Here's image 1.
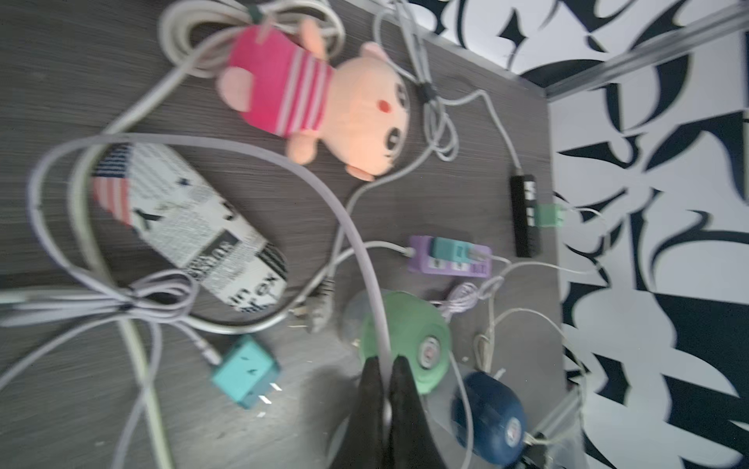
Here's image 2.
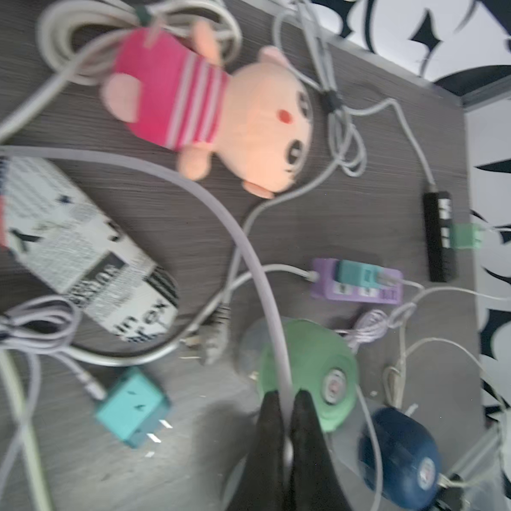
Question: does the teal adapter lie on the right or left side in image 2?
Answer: left

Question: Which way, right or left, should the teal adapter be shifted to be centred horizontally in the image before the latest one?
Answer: right

